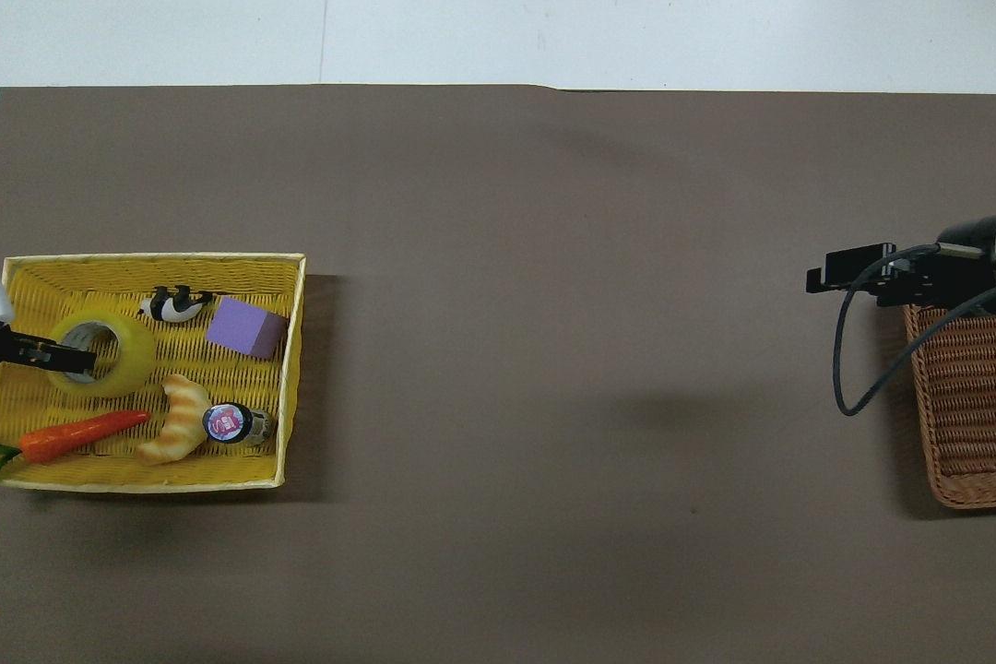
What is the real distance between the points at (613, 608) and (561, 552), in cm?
9.8
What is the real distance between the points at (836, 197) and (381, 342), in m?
0.678
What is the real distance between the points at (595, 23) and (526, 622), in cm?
85.7
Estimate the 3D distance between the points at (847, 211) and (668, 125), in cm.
28.7
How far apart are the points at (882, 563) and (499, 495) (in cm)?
52.0
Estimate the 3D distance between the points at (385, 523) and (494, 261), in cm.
38.5
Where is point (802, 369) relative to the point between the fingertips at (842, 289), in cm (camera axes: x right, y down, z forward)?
5.4, 9.3, 27.1
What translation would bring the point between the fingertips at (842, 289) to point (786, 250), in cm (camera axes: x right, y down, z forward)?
3.7, -7.5, 28.9
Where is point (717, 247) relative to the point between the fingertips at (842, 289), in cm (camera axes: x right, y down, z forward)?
-6.1, -7.9, 28.9
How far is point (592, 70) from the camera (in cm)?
93.9
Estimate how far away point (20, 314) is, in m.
0.833
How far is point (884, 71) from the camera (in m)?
0.941
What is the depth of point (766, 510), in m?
0.852
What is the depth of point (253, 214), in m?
0.896
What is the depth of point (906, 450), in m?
0.859
